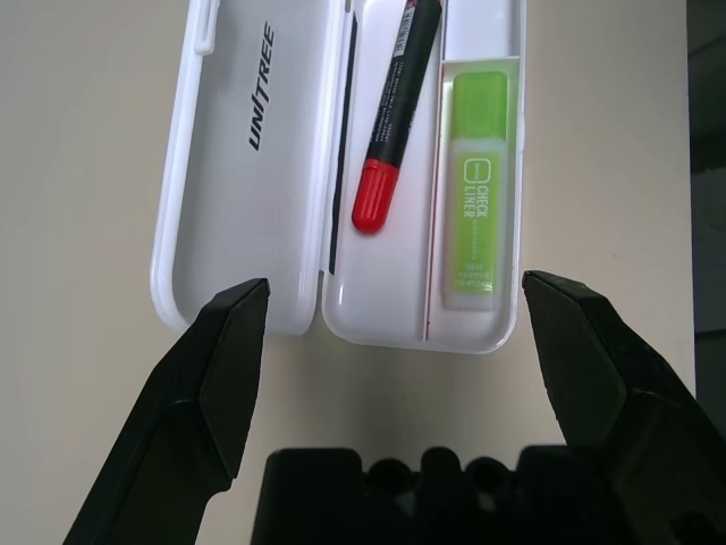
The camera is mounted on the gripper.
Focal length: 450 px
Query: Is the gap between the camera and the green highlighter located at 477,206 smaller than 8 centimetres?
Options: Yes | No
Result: No
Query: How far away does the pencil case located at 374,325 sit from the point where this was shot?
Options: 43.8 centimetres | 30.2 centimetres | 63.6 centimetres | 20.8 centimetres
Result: 20.8 centimetres
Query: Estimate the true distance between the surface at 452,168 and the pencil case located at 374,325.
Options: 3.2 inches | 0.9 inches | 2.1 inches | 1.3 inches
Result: 3.2 inches
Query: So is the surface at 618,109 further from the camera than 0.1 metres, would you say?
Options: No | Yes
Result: Yes
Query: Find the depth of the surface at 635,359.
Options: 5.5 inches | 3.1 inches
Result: 3.1 inches
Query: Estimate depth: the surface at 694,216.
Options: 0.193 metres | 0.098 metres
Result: 0.193 metres
